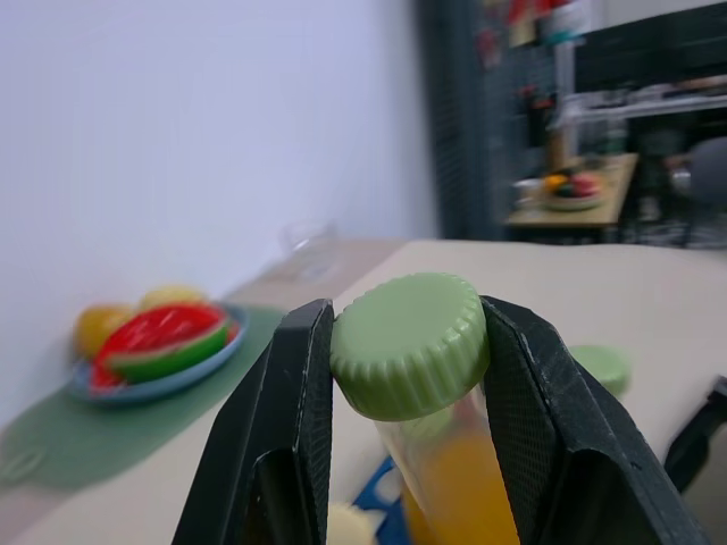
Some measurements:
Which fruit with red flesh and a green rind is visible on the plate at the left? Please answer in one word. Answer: Watermelon
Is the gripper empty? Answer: No, it is holding a cap.
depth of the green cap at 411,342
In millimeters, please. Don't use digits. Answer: seventy-nine millimetres
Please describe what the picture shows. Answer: A black two-fingered gripper holds a ridged light green cap above a pale table, with a plate of fruit against the wall at the left and another table bearing fruit in the blurred background.
